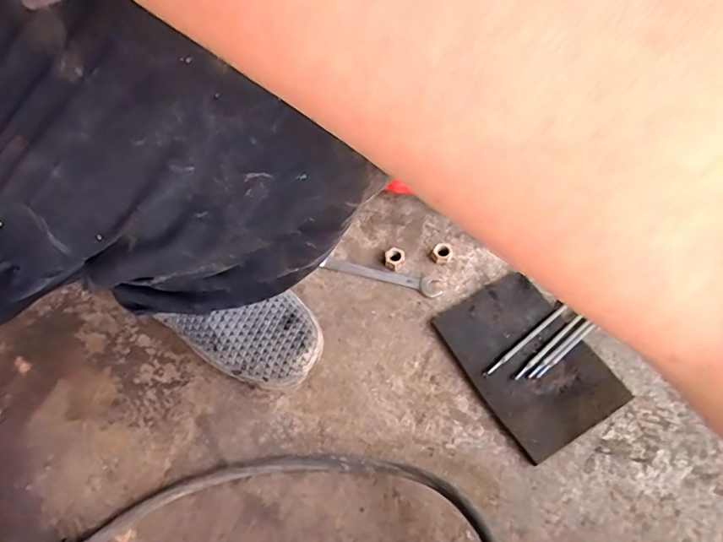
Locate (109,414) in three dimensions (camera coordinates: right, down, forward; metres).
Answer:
(-0.254, 0.145, 0.504)

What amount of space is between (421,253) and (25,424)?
0.450 m

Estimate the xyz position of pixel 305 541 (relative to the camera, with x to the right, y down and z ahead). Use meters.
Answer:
(-0.050, 0.241, 0.444)

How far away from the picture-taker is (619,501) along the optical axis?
17.71 inches

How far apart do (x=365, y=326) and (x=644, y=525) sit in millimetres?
312

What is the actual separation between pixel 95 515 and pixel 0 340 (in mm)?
227

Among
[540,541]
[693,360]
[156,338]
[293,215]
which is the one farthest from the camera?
[156,338]

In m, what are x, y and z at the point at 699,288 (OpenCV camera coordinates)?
(0.064, 0.003, 0.094)

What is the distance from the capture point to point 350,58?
78 mm

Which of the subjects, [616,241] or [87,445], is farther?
[87,445]

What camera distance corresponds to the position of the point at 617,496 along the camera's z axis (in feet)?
1.482

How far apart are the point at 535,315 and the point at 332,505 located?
0.279 m

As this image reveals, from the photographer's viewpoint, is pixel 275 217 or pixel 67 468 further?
pixel 67 468

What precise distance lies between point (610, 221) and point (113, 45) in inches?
4.71

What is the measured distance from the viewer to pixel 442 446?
48.4cm

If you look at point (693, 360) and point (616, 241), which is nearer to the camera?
point (616, 241)

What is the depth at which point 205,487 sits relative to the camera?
0.459 m

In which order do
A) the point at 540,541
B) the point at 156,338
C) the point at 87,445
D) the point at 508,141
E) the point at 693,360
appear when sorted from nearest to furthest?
the point at 508,141, the point at 693,360, the point at 540,541, the point at 87,445, the point at 156,338

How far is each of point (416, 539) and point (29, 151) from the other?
425 millimetres

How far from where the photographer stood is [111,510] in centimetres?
46.1

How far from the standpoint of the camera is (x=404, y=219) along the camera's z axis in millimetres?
602

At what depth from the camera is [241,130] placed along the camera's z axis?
13.8cm

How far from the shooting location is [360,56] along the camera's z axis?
3.04 inches
